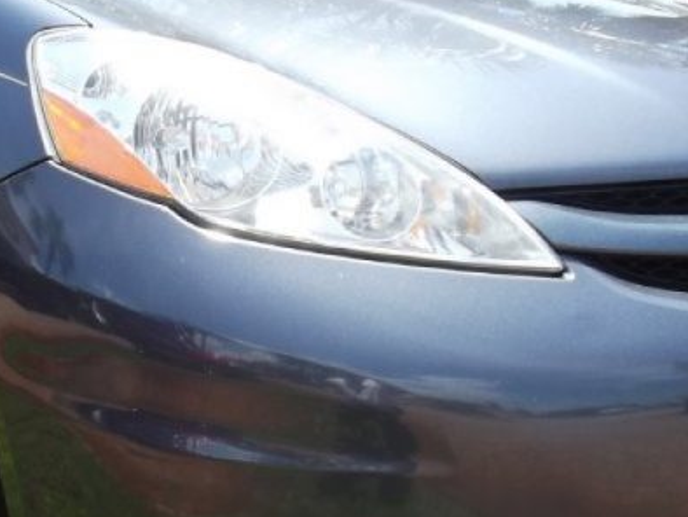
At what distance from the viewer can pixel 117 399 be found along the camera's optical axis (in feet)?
4.65

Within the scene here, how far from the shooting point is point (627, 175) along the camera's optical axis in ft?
5.33

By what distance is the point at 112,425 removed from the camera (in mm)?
1421

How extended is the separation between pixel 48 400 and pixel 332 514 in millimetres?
407

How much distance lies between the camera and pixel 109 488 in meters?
1.43

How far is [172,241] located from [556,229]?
0.50m

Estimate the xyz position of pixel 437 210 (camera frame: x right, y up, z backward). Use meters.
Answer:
(0.12, 0.06, -1.50)

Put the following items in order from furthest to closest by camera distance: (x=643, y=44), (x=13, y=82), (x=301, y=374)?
(x=643, y=44), (x=13, y=82), (x=301, y=374)

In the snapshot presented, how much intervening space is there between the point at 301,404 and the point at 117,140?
454 mm

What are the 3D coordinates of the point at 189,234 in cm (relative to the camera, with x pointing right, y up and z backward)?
(-19, 3, -142)

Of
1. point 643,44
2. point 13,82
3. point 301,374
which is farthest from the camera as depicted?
point 643,44

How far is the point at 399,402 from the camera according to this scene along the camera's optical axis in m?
1.36

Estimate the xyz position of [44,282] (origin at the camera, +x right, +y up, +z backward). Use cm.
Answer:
(-40, -3, -148)

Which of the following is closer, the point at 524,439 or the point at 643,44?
the point at 524,439

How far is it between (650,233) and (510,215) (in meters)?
0.20

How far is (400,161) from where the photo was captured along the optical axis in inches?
60.7

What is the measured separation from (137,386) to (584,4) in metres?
1.43

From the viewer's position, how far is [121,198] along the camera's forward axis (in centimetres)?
148

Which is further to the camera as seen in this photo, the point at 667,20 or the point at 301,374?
the point at 667,20

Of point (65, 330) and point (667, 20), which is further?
point (667, 20)

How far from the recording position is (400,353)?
1371mm

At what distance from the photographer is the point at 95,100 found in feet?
5.20

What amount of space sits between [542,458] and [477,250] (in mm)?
269
